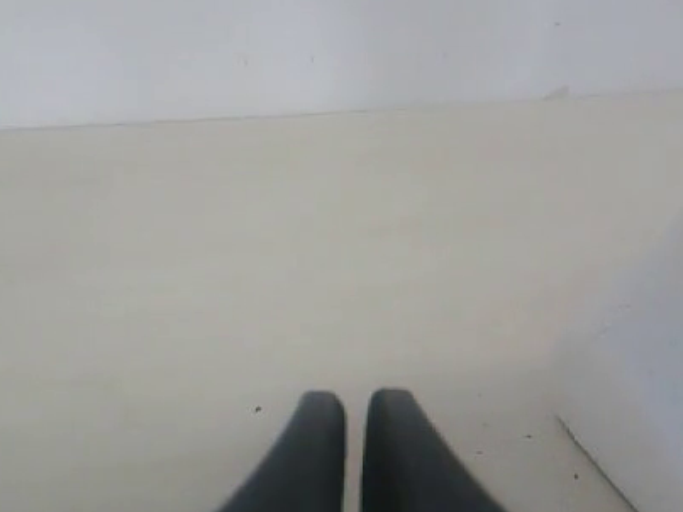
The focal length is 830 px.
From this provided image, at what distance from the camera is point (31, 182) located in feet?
1.965

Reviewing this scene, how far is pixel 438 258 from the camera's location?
0.519 metres

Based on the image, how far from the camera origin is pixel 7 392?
16.20 inches

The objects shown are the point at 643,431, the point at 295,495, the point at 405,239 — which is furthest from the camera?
the point at 405,239

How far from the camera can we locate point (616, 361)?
372 millimetres

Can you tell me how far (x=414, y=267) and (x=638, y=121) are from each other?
0.310m

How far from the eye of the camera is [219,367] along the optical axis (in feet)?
1.402

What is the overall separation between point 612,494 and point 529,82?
17.81 inches

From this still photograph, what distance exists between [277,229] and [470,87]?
0.871 ft

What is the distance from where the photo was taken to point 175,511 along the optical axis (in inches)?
13.74

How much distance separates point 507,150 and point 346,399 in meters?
0.318

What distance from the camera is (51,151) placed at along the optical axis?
0.642 meters

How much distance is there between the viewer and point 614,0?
2.287ft

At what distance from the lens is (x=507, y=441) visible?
0.384 meters

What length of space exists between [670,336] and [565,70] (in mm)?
428

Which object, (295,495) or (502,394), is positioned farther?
(502,394)

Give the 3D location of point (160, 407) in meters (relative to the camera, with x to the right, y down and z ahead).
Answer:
(-0.086, 0.072, 0.401)

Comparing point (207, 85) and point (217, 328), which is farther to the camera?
point (207, 85)

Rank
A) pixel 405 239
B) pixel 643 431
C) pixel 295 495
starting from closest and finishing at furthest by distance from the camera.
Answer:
pixel 295 495 → pixel 643 431 → pixel 405 239

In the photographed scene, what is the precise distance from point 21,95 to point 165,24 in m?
0.126

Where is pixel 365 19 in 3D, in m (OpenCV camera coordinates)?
(0.019, -0.190, 0.672)

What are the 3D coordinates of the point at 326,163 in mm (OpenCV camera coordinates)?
(-11, -70, 631)

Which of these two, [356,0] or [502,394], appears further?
[356,0]
